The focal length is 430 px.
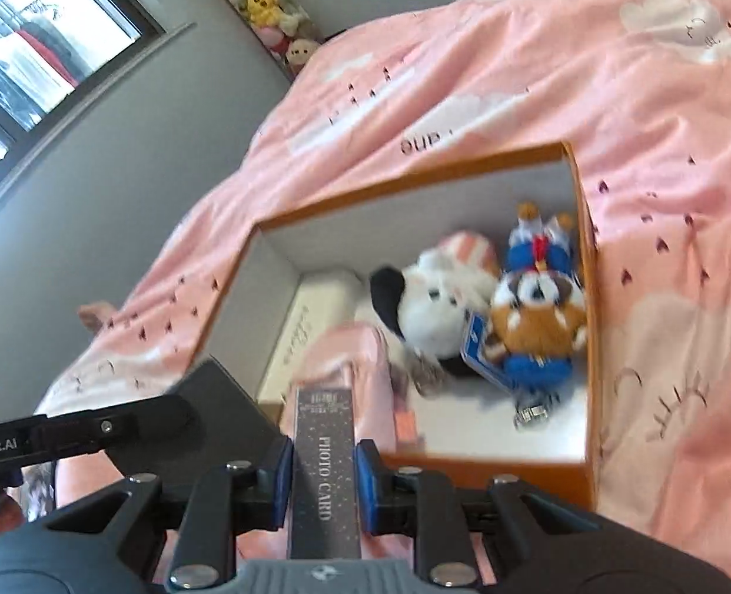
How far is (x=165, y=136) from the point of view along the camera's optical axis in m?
1.533

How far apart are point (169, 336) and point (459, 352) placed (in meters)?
0.386

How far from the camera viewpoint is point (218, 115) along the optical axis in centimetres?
174.0

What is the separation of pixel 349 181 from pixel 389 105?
0.117 meters

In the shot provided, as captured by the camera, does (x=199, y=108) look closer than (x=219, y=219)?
No

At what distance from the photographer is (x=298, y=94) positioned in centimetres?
89.5

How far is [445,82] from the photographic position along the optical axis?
0.506 meters

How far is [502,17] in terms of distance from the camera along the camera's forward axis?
469mm

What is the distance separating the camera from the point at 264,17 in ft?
5.822

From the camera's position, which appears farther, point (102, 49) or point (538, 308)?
point (102, 49)

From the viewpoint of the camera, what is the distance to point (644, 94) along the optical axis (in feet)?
1.122

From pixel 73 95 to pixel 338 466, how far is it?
175.8cm

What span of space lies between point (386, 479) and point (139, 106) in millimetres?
1784

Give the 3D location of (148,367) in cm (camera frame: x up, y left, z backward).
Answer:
(-8.1, 25.8, -47.8)

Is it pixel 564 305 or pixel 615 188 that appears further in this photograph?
pixel 615 188

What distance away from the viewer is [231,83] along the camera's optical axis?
1.800 m

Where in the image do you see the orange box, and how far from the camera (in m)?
(584, 480), 0.160 m

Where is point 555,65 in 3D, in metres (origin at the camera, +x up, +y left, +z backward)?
(0.275, -0.226, -0.433)

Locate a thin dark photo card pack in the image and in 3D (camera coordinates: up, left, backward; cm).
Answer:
[325,465], at (-4.8, 1.1, -12.0)

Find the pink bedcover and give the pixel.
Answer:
(687,95)
